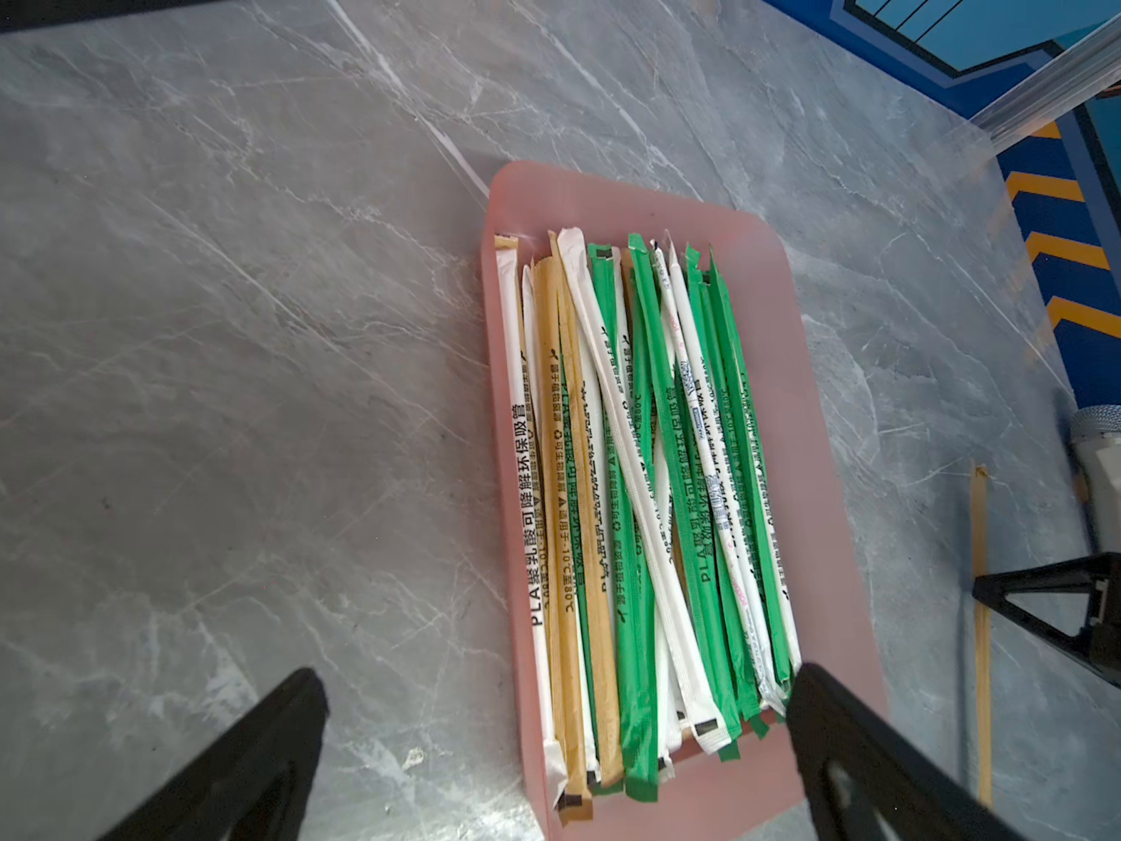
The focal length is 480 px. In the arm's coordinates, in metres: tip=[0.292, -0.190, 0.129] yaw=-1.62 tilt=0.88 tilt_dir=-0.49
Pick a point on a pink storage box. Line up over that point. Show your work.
Pink storage box: at (720, 797)
Where the gripper would land: (435, 637)
Error right in the image ~ 0.127 m
Error up in the image ~ -0.068 m
Image right, in the arm's axes = (cos(yaw), sin(yaw)) = (cos(-1.62), sin(-1.62)) = (-0.049, -0.999)
Image up, in the arm's axes = (-sin(yaw), cos(yaw)) = (0.999, -0.049)
Move = error right * image right + error up * image up = 0.127 * (-0.049, -0.999) + (-0.068) * (0.999, -0.049) = (-0.074, -0.124) m
New position = tip + move = (0.292, -0.190) + (-0.074, -0.124) = (0.218, -0.314) m
Length of the move = sqrt((-0.074)**2 + (-0.124)**2) = 0.144 m
Lined up before the move (within 0.02 m)? 0.144 >= 0.02, so no
